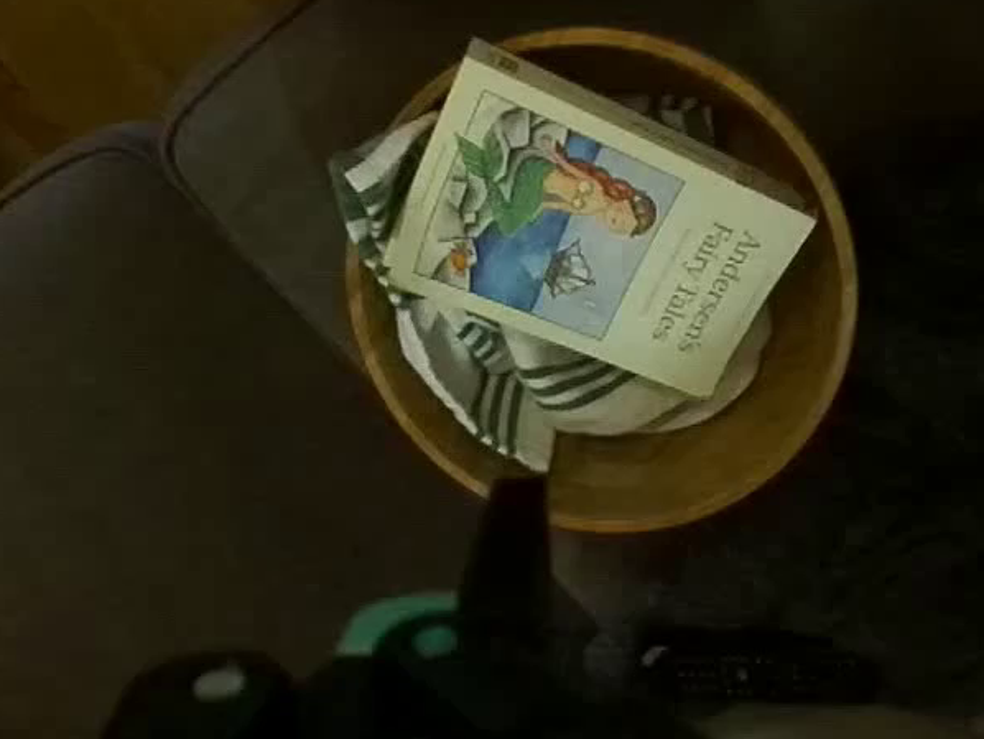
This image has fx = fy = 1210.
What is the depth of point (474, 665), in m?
0.113
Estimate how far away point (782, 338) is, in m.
0.706
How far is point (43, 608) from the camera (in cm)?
86.1
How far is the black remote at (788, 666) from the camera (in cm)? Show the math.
Real size ~ 17.5 cm
Edges: (634, 664), (877, 668)
Apparent size = sqrt((877 - 634)**2 + (668 - 664)**2) = 243 px
Distance = focal length * real size / apparent size = 1210 * 17.5 / 243 = 87.1 cm
